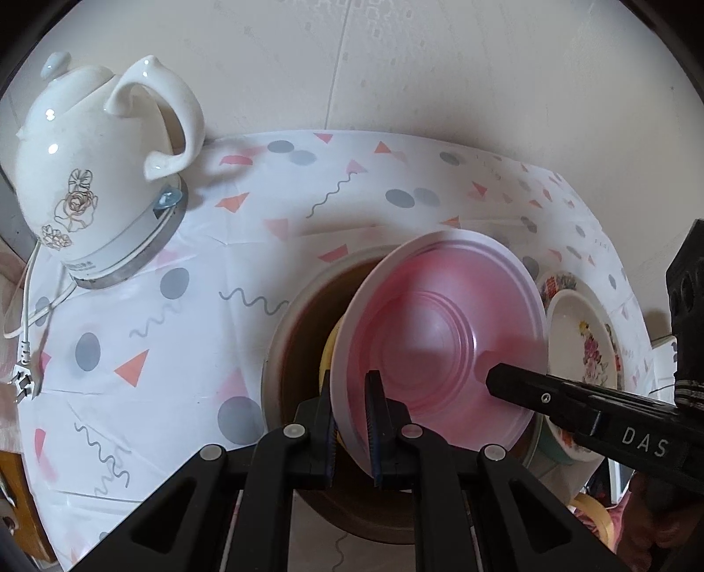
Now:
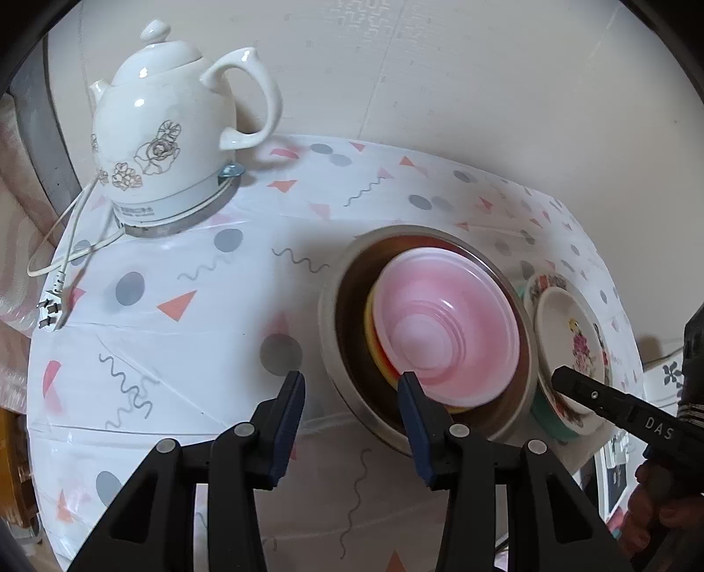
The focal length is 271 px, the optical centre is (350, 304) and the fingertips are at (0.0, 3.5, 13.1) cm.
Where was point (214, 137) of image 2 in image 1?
[137, 169]
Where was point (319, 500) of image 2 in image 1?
[300, 559]
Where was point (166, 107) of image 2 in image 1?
[71, 155]
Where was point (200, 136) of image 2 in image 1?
[117, 174]
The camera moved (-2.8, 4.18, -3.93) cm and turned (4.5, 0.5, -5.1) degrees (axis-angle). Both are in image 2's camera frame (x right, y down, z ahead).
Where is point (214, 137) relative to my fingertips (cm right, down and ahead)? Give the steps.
Same point in image 1: (137, 169)
Lens distortion: too large to triangulate
Estimated depth ≈ 16.9 cm
Right of the camera ≈ -11.1 cm
Down from the camera ≈ -13.6 cm
From the fingertips = (right, down, depth) - fingertips = (-11.1, -13.6, 16.9) - (0.0, 3.5, 13.1) = (-11.1, -17.1, 3.8) cm
Is that point where the fingertips would close? no
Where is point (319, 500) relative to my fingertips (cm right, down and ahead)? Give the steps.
Same point in image 1: (300, 559)
Lens distortion: too large to triangulate
Estimated depth ≈ 13.9 cm
Right of the camera ≈ -2.0 cm
Down from the camera ≈ 12.6 cm
From the fingertips = (right, down, depth) - fingertips = (-2.0, 12.6, 13.9) - (0.0, 3.5, 13.1) = (-2.0, 9.1, 0.8) cm
Is that point where the fingertips would close? no
